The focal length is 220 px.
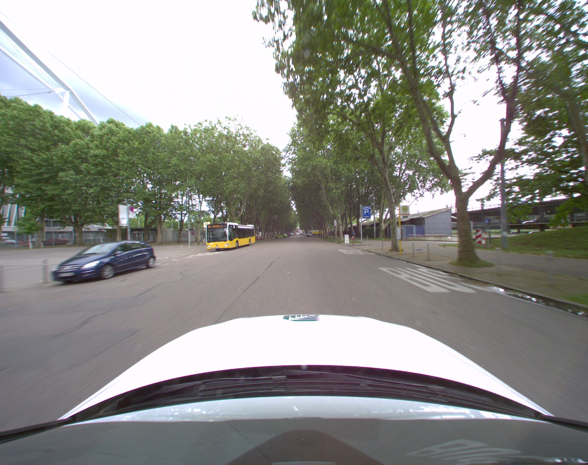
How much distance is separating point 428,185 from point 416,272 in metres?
34.7

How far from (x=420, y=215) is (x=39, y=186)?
60500 millimetres

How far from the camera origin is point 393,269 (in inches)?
362

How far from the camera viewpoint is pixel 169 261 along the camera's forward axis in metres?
15.4

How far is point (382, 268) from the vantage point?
9.31 m

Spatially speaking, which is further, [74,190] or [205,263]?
[74,190]

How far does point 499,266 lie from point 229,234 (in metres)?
21.3

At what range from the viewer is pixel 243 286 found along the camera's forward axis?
21.1 ft

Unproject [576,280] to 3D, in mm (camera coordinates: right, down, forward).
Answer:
(8099, 1416, 6413)

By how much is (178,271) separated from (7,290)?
5.61 m

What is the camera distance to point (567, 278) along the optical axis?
21.8 ft

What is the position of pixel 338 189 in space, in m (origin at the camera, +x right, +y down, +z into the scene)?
(7.43, -7.58, 40.24)

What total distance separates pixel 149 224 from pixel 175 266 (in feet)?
139

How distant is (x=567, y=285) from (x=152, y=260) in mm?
16531

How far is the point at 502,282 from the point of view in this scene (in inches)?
259

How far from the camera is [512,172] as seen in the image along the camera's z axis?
21.7 metres

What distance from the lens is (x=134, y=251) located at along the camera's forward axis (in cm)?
1099

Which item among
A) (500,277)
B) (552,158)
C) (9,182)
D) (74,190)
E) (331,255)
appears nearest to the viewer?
(500,277)

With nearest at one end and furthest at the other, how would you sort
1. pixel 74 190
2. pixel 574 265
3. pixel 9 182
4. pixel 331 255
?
pixel 574 265, pixel 331 255, pixel 74 190, pixel 9 182

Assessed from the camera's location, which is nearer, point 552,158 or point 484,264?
point 484,264

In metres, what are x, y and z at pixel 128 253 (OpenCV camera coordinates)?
(-7.95, 1.04, 10.35)

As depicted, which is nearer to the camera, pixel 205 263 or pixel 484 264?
pixel 484 264

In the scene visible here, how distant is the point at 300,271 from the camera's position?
8539mm
